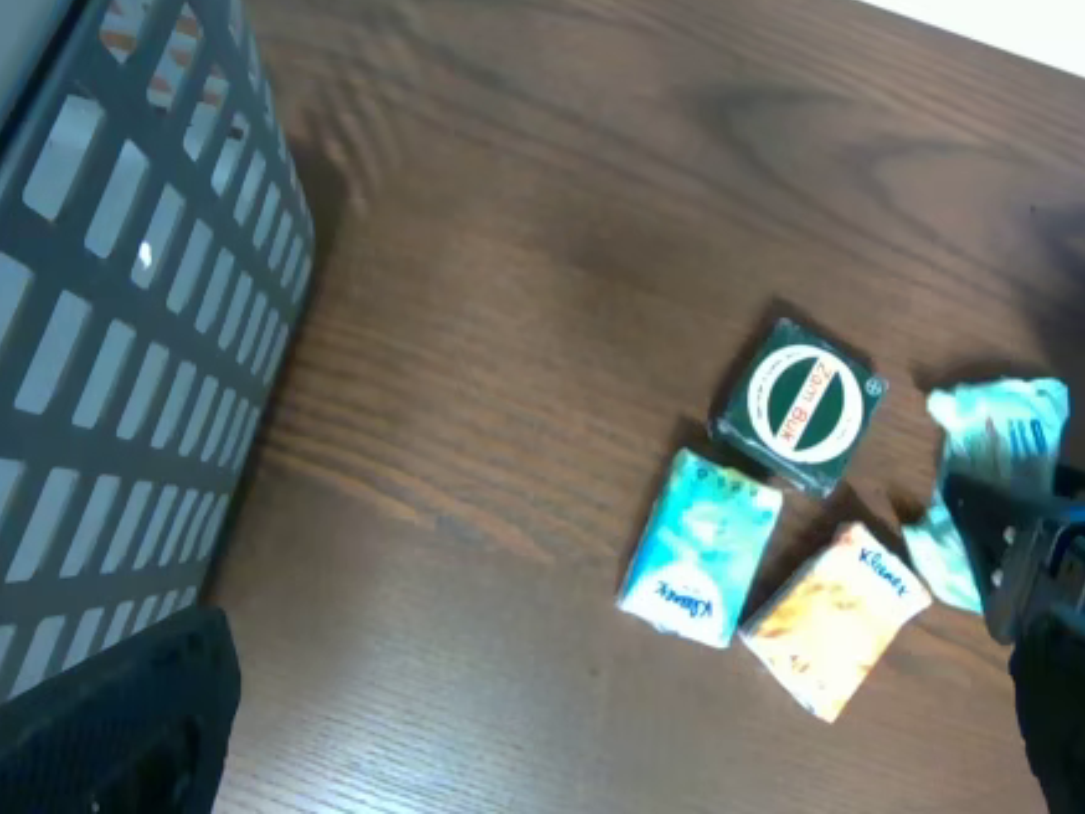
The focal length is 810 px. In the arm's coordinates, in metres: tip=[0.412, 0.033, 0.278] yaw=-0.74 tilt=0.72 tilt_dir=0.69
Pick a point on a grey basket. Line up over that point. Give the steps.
Grey basket: pixel (40, 294)
Spot straight below the gripper: (537, 599)
Gap right in the picture ≈ -0.107 m
Gap up in the picture ≈ 0.062 m
Picture right, in the arm's axes = (cos(yaw), sin(yaw)) = (cos(-0.74), sin(-0.74)) = (0.738, -0.674)
Picture up, in the arm's axes = (-sin(yaw), cos(yaw)) = (0.674, 0.738)
Move = gap right × picture right + gap up × picture up = -0.107 × (0.738, -0.674) + 0.062 × (0.674, 0.738) = (-0.037, 0.118) m
Target = tip + move = (0.412, 0.033) + (-0.037, 0.118) = (0.375, 0.151) m
Distance to move = √((-0.037)² + 0.118²) = 0.124 m
Lined up before moving (within 0.02 m)? 0.124 ≥ 0.02, so no
